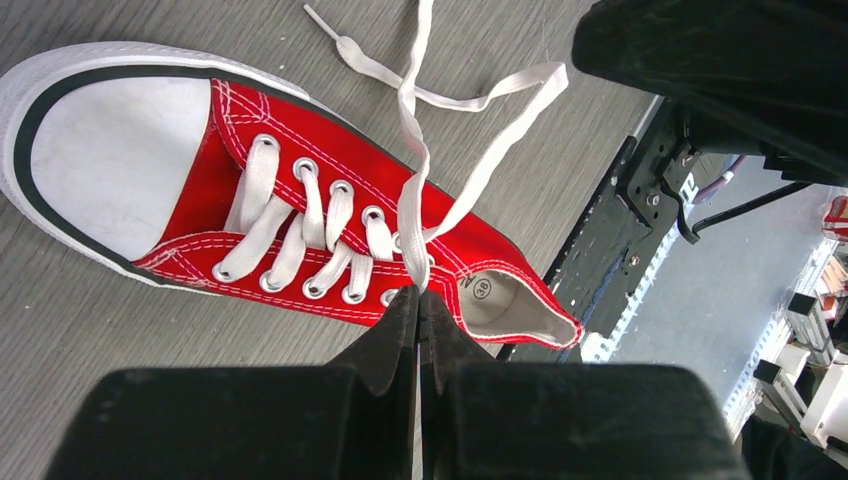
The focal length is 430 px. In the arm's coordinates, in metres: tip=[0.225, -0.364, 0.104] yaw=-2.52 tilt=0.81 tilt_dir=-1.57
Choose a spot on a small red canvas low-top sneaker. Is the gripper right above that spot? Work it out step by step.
Small red canvas low-top sneaker: at (186, 170)
Going straight down, the gripper lands at: (376, 271)
Gap right in the picture ≈ -0.063 m
Gap up in the picture ≈ 0.041 m
Picture right, in the arm's axes = (cos(yaw), sin(yaw)) = (cos(-2.52), sin(-2.52)) = (-0.813, -0.582)
Picture up, in the arm's axes = (-sin(yaw), cos(yaw)) = (0.582, -0.813)
Move = gap right * picture right + gap up * picture up = -0.063 * (-0.813, -0.582) + 0.041 * (0.582, -0.813) = (0.075, 0.003) m
New position = tip + move = (0.225, -0.364) + (0.075, 0.003) = (0.300, -0.361) m
Distance to move = sqrt(0.075^2 + 0.003^2) = 0.075 m
Lined up (within 0.02 m)? 0.075 >= 0.02, so no
